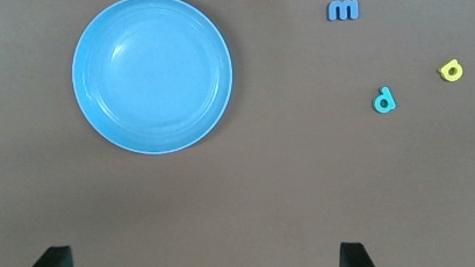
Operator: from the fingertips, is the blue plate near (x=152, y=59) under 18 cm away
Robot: no
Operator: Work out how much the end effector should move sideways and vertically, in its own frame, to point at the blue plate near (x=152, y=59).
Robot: 9.7 cm left, then 5.5 cm up
